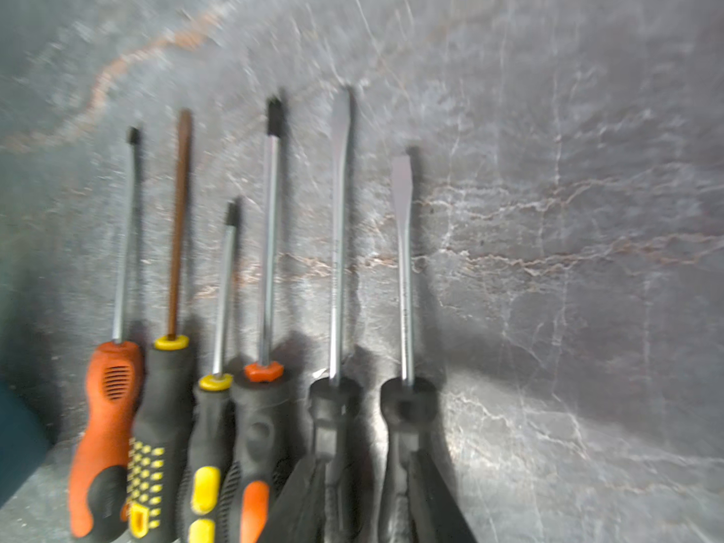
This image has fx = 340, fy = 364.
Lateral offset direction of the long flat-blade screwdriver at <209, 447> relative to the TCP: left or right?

left

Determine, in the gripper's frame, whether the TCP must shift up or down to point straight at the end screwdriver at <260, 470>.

down

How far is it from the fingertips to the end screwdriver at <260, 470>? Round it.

6cm

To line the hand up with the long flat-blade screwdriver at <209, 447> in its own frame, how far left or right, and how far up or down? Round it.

7cm to the left and 4cm down

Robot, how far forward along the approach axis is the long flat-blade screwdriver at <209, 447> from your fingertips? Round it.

4cm

